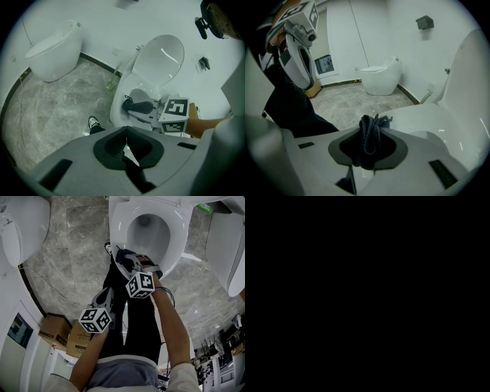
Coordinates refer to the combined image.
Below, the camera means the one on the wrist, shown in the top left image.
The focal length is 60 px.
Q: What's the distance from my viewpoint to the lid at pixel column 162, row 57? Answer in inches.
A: 12.9 inches
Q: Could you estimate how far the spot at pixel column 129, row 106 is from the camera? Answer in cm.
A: 21.9 centimetres
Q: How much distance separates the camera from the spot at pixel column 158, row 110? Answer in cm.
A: 15.4 centimetres
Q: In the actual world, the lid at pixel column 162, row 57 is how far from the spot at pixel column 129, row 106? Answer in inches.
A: 17.0 inches
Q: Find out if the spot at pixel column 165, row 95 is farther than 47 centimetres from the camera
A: Yes
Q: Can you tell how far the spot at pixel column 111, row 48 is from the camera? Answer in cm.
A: 60.8 centimetres
